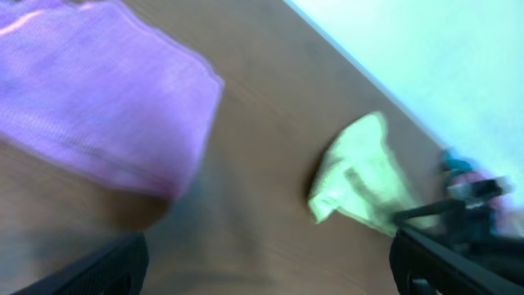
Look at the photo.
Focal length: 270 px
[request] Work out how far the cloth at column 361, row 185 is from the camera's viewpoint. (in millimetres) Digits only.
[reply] 377
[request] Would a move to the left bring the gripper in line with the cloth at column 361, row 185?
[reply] No.
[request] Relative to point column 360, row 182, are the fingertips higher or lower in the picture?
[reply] Lower.
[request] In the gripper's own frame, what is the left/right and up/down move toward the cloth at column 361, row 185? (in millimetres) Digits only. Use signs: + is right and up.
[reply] 139, -142
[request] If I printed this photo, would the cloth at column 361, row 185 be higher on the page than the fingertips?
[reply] Yes.
